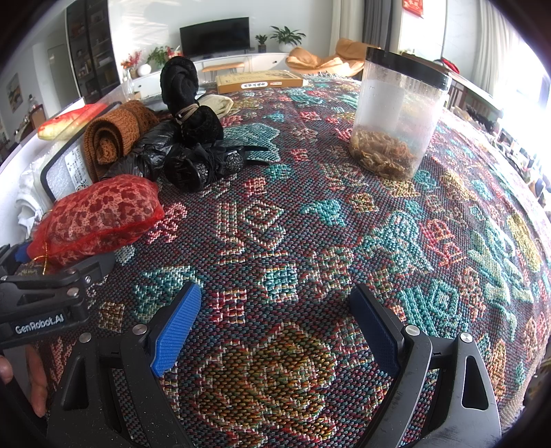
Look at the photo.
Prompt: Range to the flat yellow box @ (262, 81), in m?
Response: 0.362 meters

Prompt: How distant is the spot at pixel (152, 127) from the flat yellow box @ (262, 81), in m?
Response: 0.281 meters

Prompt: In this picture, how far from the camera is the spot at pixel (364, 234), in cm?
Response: 14.2 centimeters

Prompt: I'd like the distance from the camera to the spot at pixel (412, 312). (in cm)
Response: 10.4 centimeters

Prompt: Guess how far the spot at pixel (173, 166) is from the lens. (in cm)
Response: 15.5 centimeters

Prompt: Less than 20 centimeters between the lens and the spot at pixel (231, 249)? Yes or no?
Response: yes

